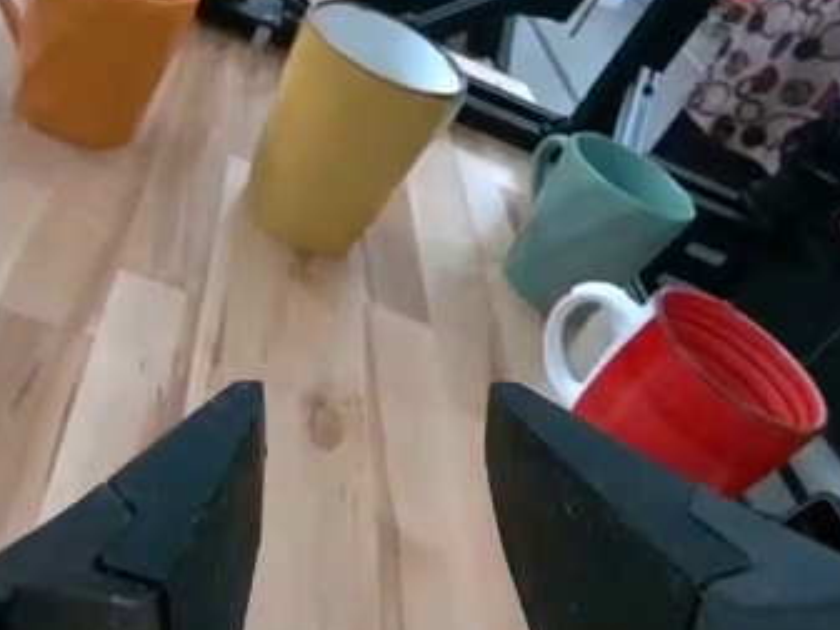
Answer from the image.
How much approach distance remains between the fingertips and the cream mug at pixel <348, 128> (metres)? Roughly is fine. ~0.32 meters
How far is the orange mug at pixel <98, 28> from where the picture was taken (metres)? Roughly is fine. ~0.41 meters
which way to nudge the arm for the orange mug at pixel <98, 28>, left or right left
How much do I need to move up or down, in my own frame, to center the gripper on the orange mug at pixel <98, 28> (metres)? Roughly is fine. up: 0.04 meters
